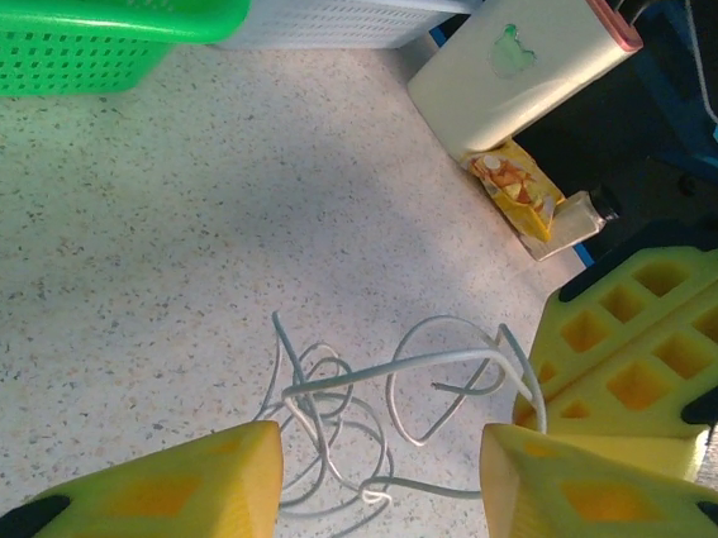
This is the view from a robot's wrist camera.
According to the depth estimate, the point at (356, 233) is four hundred eight millimetres from the camera.
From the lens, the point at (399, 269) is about four hundred twenty-one millimetres away.
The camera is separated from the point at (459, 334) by four hundred thirty-three millimetres.
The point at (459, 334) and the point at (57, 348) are three hundred four millimetres apart.
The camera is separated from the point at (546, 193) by five hundred fifty millimetres.
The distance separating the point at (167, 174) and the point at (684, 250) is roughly two hundred ninety-two millimetres.
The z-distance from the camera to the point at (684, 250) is one hundred twenty-four millimetres.
